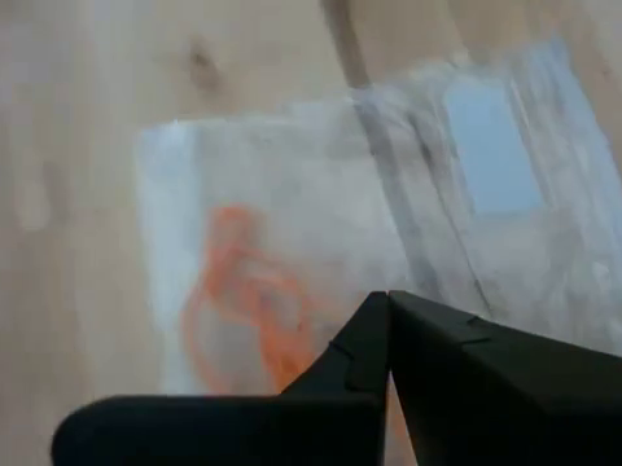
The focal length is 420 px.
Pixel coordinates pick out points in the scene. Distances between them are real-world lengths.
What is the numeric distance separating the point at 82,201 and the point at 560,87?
193 millimetres

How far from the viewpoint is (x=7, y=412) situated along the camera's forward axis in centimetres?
16.8

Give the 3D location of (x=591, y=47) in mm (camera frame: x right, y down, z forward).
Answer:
(105, -70, 149)

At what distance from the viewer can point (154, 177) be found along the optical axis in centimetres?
17.5

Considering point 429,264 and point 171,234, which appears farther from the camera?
point 171,234

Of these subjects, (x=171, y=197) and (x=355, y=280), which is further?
(x=171, y=197)

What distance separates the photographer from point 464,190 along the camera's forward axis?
14.9 centimetres

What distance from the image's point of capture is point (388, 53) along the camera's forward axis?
0.165 m

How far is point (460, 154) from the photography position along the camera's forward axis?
0.152 meters

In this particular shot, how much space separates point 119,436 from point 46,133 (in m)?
0.190

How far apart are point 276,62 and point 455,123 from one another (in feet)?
0.252

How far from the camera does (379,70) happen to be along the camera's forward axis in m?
0.165

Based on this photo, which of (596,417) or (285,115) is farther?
(285,115)

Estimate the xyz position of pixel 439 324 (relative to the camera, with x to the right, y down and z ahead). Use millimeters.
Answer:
(24, 17, 75)

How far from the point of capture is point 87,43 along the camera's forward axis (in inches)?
7.69

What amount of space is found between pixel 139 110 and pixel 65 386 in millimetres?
113

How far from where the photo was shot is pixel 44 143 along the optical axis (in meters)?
0.189

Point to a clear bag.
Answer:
[473,233]
